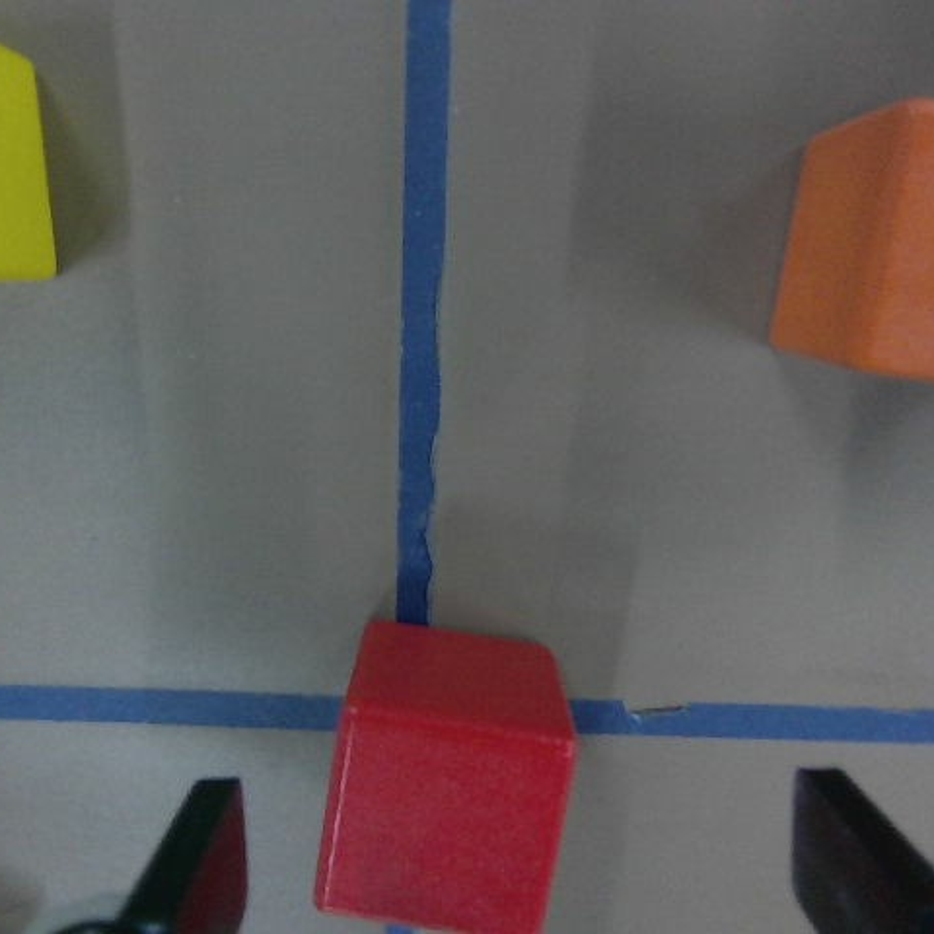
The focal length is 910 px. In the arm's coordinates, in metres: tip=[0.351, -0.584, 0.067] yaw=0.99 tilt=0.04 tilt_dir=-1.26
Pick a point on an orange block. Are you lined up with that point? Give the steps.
Orange block: pixel (923, 267)
Where the gripper would land: (506, 731)
Gap right in the picture ≈ 0.077 m
Gap up in the picture ≈ 0.091 m
Picture right, in the arm's axes = (cos(yaw), sin(yaw)) = (cos(0.99), sin(0.99)) = (0.549, 0.836)
Picture up, in the arm's axes = (-sin(yaw), cos(yaw)) = (-0.836, 0.549)
Move = gap right × picture right + gap up × picture up = 0.077 × (0.549, 0.836) + 0.091 × (-0.836, 0.549) = (-0.034, 0.114) m
Goal = tip + move = (0.351, -0.584) + (-0.034, 0.114) = (0.317, -0.470) m
Distance to move = √((-0.034)² + 0.114²) = 0.119 m
Lined up (within 0.02 m)? 0.119 ≥ 0.02, so no
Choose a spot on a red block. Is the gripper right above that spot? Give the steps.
Red block: pixel (456, 734)
Where the gripper would land: (506, 731)
Gap right in the picture ≈ -0.010 m
Gap up in the picture ≈ 0.001 m
Picture right, in the arm's axes = (cos(yaw), sin(yaw)) = (cos(0.99), sin(0.99)) = (0.549, 0.836)
Picture up, in the arm's axes = (-sin(yaw), cos(yaw)) = (-0.836, 0.549)
Move = gap right × picture right + gap up × picture up = -0.010 × (0.549, 0.836) + 0.001 × (-0.836, 0.549) = (-0.006, -0.008) m
Goal = tip + move = (0.351, -0.584) + (-0.006, -0.008) = (0.345, -0.592) m
Distance to move = √((-0.006)² + (-0.008)²) = 0.010 m
Lined up (within 0.02 m)? 0.010 < 0.02, so yes
